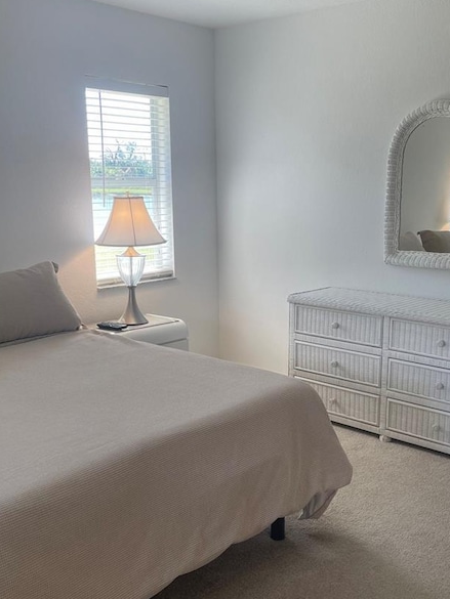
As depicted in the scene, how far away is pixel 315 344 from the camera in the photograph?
3.82 meters

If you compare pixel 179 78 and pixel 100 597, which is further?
pixel 179 78

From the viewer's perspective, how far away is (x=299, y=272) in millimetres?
4390

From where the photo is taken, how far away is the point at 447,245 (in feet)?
11.8

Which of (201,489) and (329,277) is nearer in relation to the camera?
(201,489)

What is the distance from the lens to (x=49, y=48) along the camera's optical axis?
12.3 feet

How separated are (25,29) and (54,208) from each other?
97 cm

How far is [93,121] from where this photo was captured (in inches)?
158

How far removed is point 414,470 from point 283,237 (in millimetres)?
1881

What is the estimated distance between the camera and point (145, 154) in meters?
4.33

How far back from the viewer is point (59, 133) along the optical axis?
385 cm

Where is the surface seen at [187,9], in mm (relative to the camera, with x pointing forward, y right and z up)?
(4067, -231, 1790)

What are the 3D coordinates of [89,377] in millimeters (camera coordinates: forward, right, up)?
(2630, -542, -314)

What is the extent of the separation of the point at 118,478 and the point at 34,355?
4.13 ft

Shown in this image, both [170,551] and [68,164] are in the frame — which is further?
[68,164]

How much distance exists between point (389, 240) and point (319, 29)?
55.1 inches

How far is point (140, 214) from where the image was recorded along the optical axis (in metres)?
3.88

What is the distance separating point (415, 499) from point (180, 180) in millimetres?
2669

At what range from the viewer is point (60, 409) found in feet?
7.45

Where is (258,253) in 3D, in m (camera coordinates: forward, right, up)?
(4.61, 0.24, 0.33)

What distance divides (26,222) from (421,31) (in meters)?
2.47

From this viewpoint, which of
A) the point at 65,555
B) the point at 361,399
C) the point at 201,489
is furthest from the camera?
the point at 361,399

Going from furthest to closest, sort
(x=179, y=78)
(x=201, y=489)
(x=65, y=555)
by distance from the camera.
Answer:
(x=179, y=78)
(x=201, y=489)
(x=65, y=555)
